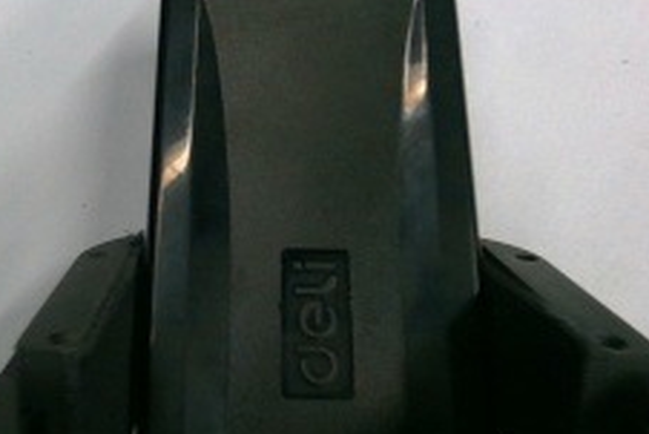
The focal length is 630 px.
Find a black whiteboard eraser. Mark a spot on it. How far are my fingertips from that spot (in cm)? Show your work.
Where the fingertips would meet: at (303, 286), depth ≈ 11.4 cm
Black whiteboard eraser: at (317, 288), depth ≈ 8.1 cm
Ahead = object depth − fingertip depth = 8.1 − 11.4 = -3.3 cm
Right of the fingertips ≈ -0.1 cm
Down from the fingertips ≈ -0.2 cm
Straight-line distance = √(ahead² + right² + down²) = √((-3.3)² + (-0.1)² + (-0.2)²) = 3.3 cm
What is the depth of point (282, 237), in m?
0.082
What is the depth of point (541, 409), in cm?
7.2
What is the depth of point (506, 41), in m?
0.134
